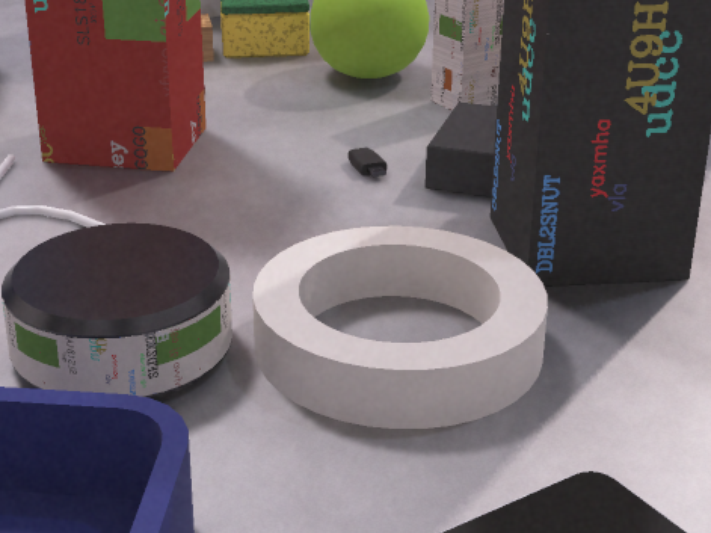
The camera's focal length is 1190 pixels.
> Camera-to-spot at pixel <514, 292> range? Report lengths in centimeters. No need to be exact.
Approximately 45 cm.
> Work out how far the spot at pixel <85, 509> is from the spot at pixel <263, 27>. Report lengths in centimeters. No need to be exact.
46 cm or so.
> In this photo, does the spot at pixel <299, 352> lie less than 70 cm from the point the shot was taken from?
yes
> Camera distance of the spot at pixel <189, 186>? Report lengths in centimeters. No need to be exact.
Close to 59 cm.
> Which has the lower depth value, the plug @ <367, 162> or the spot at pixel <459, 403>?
The spot at pixel <459, 403> is nearer.
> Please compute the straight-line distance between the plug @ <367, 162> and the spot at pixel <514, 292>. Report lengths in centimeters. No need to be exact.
Close to 17 cm.
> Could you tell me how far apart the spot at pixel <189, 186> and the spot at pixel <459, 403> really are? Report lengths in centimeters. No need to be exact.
Close to 23 cm.
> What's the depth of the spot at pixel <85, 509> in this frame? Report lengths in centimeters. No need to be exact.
I'd say 37 cm.
